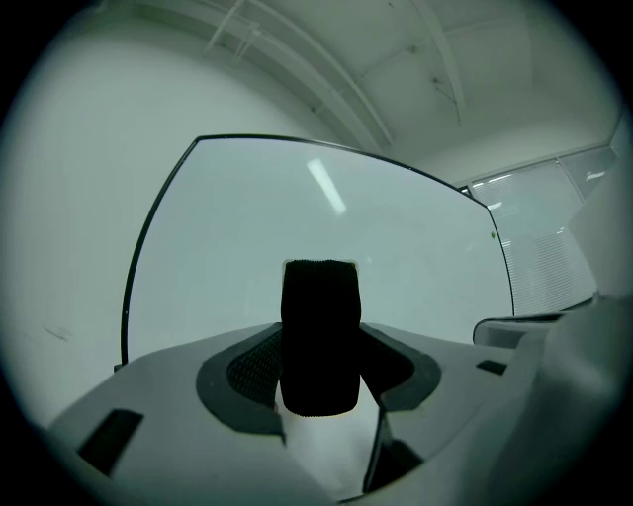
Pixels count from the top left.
The distance separating the surface at (298, 252) and the surface at (316, 117) is roughly 2195 mm.
The real-world distance between the surface at (243, 305) and the surface at (205, 233) is approximately 136 mm.
In this photo, of the surface at (446, 169) and the surface at (316, 117), the more distant one is the surface at (316, 117).
The estimated distance from the surface at (446, 169) to the surface at (349, 254) is 2116 mm.
The surface at (441, 229) appears at a camera distance of 323 mm.
The camera depth at the surface at (243, 305) is 193 mm.
The surface at (298, 252) is at a depth of 235 mm.
The distance between the lens and the surface at (205, 233) is 213 mm.
